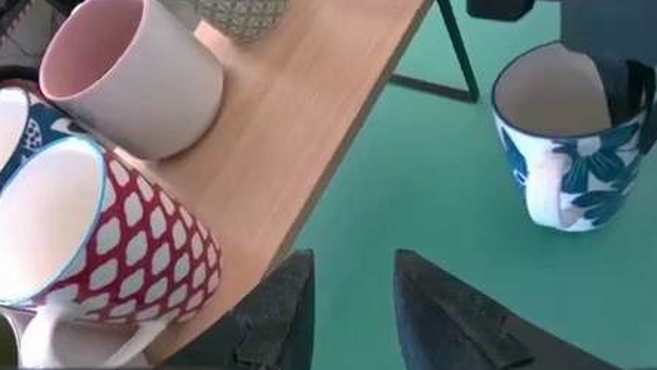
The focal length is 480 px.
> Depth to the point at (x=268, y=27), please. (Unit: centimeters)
37.0
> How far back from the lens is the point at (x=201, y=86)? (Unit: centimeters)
33.7
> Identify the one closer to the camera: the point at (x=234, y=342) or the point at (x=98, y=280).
point at (x=234, y=342)
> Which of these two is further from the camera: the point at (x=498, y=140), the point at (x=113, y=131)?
point at (x=498, y=140)
